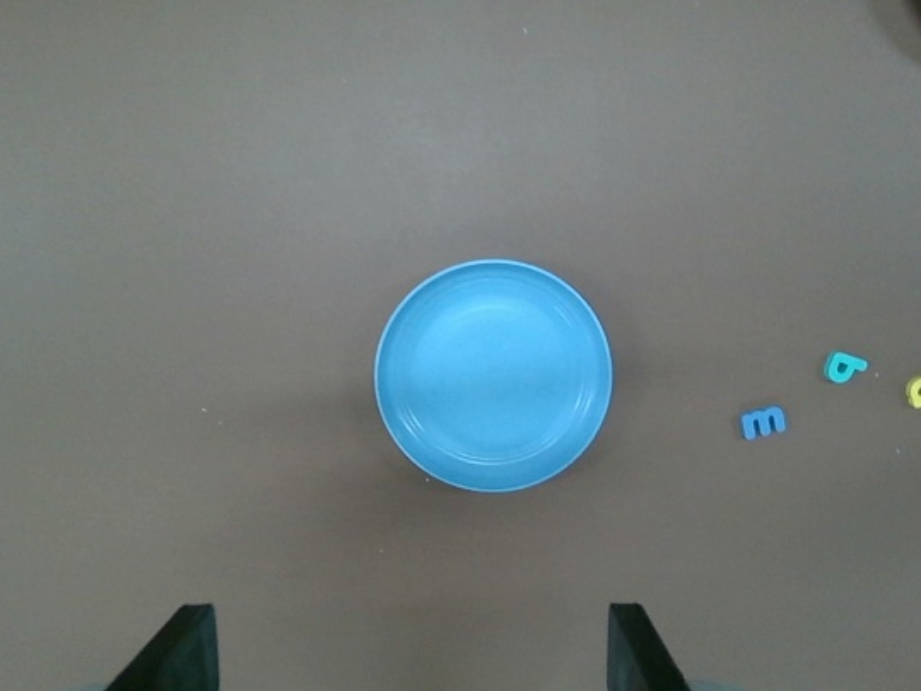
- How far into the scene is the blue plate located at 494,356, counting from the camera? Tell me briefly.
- It's about 22.4 in away.
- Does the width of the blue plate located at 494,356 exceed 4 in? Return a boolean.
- True
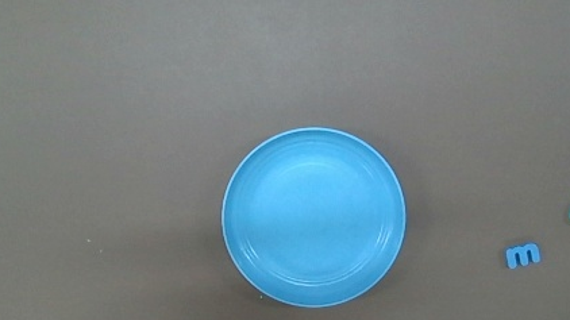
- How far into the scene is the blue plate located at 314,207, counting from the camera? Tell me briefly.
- It's about 22.9 in away.
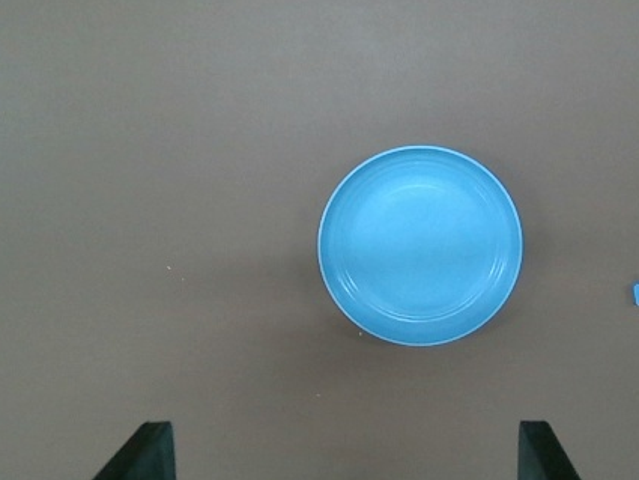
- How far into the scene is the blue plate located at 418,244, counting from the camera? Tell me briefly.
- It's about 23.0 in away.
